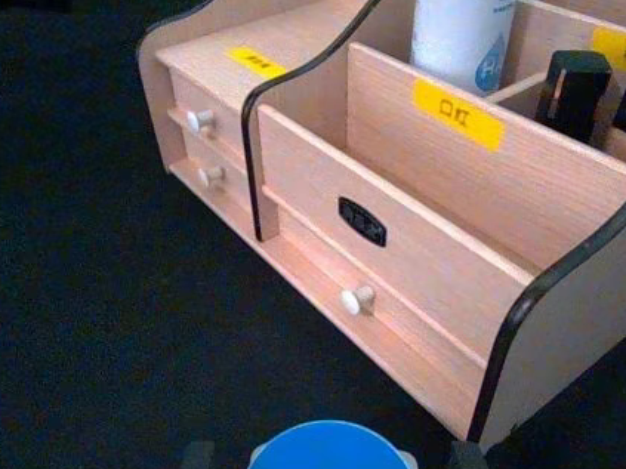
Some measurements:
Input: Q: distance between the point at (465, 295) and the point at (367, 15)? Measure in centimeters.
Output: 16.0 centimeters.
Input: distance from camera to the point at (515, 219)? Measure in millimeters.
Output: 253 millimeters.
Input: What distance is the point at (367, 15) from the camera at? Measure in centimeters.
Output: 29.8 centimeters.
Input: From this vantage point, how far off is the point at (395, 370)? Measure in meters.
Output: 0.260 meters.
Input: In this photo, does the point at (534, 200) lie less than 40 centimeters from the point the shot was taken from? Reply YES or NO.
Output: YES.
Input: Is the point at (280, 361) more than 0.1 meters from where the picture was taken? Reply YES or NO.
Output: YES.
